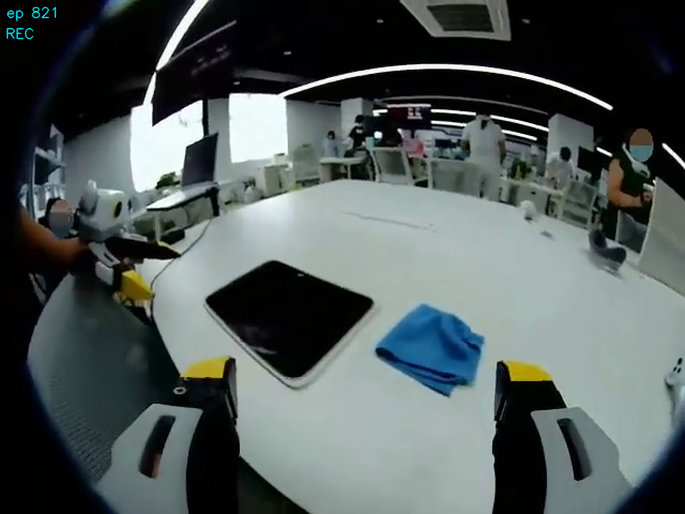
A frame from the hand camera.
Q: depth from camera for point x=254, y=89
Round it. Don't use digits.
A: four hundred four centimetres
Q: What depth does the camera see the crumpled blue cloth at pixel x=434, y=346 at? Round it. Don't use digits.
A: twenty-two centimetres
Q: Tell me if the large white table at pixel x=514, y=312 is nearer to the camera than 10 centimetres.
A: nope
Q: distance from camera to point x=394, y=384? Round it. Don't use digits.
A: twenty centimetres
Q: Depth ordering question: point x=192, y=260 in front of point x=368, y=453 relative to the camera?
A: nope
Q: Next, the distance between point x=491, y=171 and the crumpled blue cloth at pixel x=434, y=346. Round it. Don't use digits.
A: two hundred forty-six centimetres
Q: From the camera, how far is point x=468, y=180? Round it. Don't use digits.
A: one hundred seventy-eight centimetres
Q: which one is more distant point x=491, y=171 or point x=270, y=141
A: point x=270, y=141
